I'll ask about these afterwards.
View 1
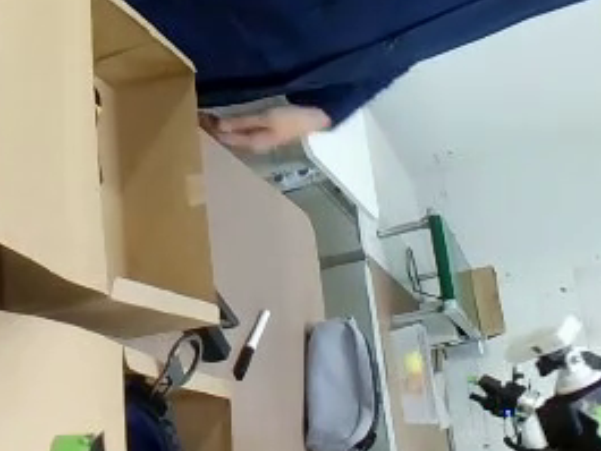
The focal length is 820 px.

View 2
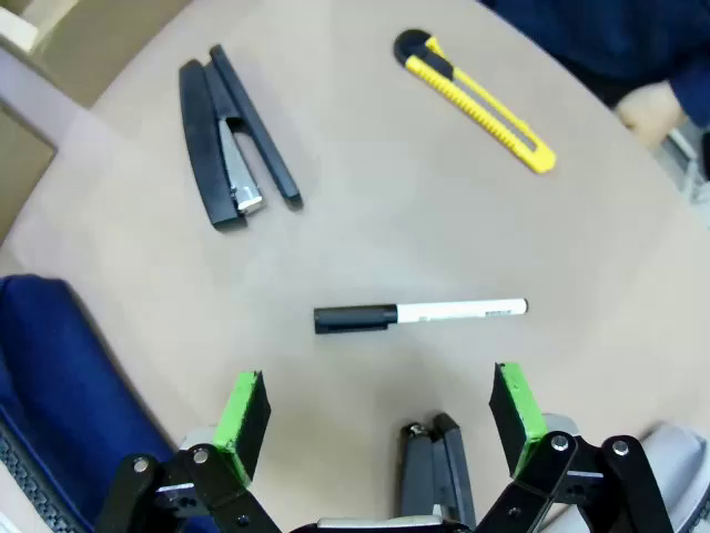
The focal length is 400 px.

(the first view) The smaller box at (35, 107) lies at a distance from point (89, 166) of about 9.9 centimeters.
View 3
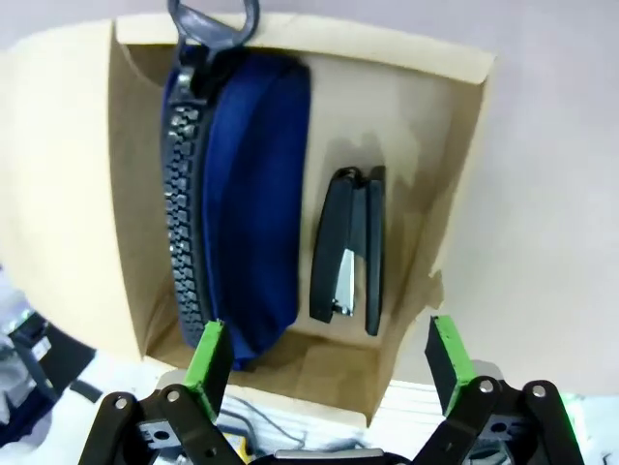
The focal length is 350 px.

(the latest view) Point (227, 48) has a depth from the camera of 13.4 centimeters.
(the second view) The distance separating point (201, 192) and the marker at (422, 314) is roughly 15.1 centimeters.
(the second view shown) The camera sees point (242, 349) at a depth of 23.6 centimeters.
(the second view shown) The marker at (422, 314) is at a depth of 24.5 centimeters.
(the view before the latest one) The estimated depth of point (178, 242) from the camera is 23.8 centimeters.
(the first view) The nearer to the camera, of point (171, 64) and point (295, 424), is point (171, 64).
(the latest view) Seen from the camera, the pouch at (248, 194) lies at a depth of 19.5 centimeters.
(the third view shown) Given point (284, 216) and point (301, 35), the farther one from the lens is point (284, 216).
